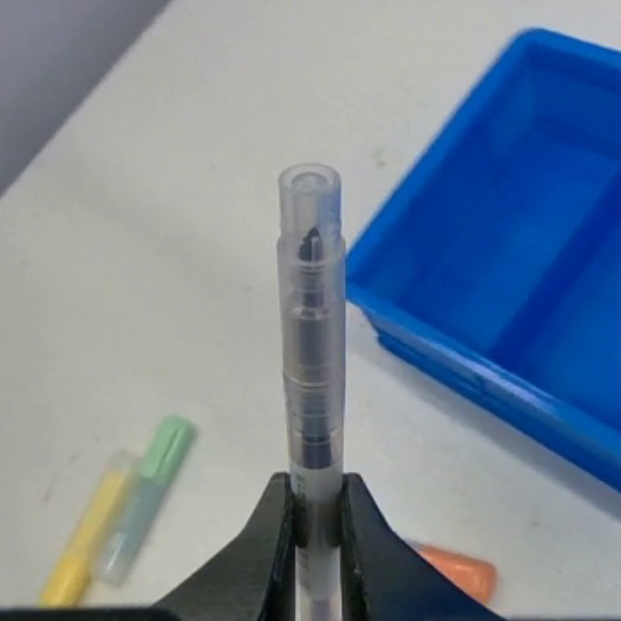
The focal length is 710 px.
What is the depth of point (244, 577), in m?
0.088
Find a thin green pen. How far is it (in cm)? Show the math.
Location: (176, 433)
Edges: (104, 581), (182, 420)
Apparent span = √((182 − 104)² + (581 − 420)²) = 179 px
Real span ≈ 11.6 cm
Depth = focal length × real span / apparent span = 710 × 11.6 / 179 = 46.0 cm
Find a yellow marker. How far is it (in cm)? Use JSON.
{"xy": [68, 580], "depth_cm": 45.9}
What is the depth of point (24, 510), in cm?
50.9
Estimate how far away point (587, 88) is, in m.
0.408
